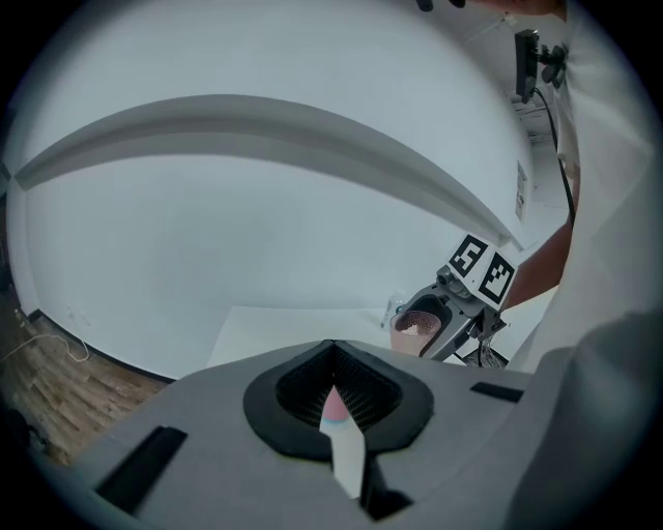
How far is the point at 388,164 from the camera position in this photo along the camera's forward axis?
0.65 metres

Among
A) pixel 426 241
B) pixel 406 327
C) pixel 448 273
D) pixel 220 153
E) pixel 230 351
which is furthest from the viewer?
pixel 426 241

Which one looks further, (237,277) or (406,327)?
(237,277)

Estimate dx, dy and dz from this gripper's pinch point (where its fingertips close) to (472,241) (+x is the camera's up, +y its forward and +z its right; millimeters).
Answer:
(86, 57, 179)

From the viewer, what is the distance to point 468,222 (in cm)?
91.6

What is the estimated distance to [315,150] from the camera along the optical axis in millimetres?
557

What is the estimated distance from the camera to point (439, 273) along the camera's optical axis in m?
0.21

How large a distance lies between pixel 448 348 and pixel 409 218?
0.74 metres

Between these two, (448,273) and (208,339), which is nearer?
(448,273)

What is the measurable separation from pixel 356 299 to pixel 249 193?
696mm

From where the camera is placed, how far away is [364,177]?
2.105 feet

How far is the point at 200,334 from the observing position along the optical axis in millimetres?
612

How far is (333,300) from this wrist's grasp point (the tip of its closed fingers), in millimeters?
659

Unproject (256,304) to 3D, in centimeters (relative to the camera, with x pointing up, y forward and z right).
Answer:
(-17.8, 65.7, -34.7)

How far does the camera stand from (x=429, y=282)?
92.5cm

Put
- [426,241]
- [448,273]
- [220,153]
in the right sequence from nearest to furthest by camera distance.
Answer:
[448,273] < [220,153] < [426,241]

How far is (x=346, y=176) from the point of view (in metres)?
0.62

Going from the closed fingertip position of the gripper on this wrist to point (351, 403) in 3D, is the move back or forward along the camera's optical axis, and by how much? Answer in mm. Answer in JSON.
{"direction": "back", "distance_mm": 27}

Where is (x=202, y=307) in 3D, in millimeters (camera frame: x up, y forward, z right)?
(-197, 591, -605)

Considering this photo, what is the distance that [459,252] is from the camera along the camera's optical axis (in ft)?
0.61

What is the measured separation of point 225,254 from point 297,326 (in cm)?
41.6

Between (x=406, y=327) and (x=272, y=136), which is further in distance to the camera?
(x=272, y=136)

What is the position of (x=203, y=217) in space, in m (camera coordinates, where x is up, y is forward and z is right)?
(0.192, 0.509, -0.519)

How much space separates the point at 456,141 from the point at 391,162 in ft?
1.29

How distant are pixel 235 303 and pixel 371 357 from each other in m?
0.73

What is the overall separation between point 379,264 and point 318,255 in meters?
0.32

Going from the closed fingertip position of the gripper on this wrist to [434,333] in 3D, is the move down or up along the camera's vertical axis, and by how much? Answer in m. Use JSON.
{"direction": "down", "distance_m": 0.039}
